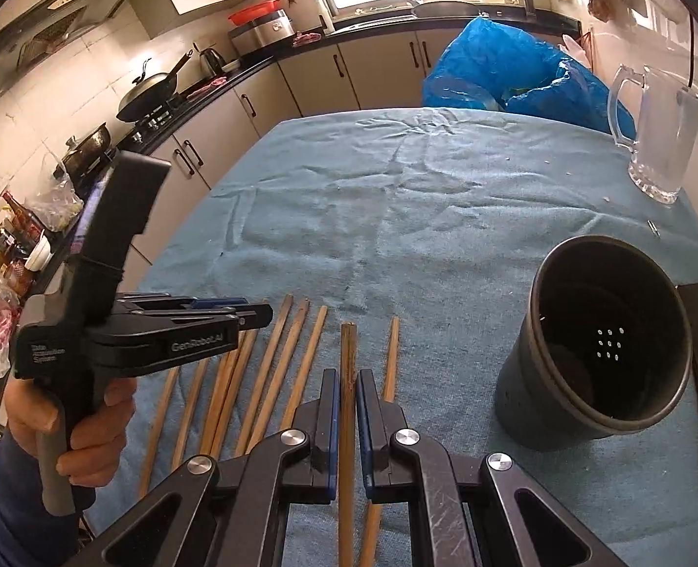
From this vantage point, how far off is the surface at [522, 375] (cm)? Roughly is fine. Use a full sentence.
The depth of the surface at [522, 375] is 11 centimeters.
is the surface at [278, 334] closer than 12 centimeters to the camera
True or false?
false
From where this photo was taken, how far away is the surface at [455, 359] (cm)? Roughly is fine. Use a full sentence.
Measured from the camera, the surface at [455, 359] is 19 centimeters away.
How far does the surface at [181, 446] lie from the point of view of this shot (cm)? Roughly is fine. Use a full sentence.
In this image, the depth of the surface at [181, 446] is roughly 19 centimeters.
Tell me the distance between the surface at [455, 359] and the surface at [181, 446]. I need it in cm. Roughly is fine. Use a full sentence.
The surface at [455, 359] and the surface at [181, 446] sit about 22 centimeters from each other.
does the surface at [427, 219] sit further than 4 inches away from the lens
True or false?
true
